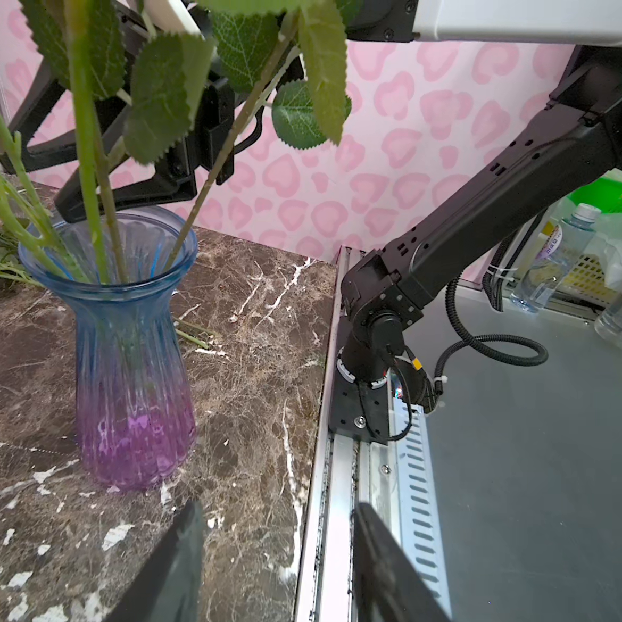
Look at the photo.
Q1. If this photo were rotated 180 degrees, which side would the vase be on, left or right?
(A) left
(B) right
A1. B

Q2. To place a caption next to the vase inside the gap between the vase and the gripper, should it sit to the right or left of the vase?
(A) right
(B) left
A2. A

